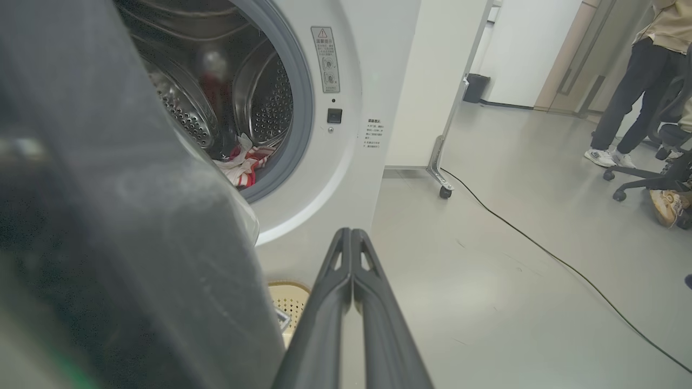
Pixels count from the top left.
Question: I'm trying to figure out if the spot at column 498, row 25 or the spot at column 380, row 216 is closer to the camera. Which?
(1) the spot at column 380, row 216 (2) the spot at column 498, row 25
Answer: (1)

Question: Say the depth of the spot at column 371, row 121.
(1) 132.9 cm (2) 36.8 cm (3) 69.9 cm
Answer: (2)

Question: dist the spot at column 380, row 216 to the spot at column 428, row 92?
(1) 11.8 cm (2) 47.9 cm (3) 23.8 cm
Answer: (2)

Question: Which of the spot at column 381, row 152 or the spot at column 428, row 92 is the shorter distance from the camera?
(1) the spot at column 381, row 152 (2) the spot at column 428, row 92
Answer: (1)

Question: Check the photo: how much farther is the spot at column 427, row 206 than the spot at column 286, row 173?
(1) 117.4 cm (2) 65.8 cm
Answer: (2)

